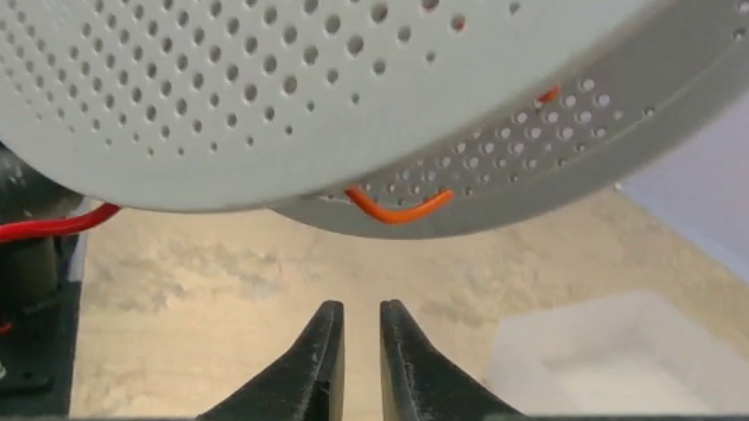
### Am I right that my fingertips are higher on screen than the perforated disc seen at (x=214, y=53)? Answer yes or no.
no

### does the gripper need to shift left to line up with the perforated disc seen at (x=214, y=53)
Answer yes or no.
yes

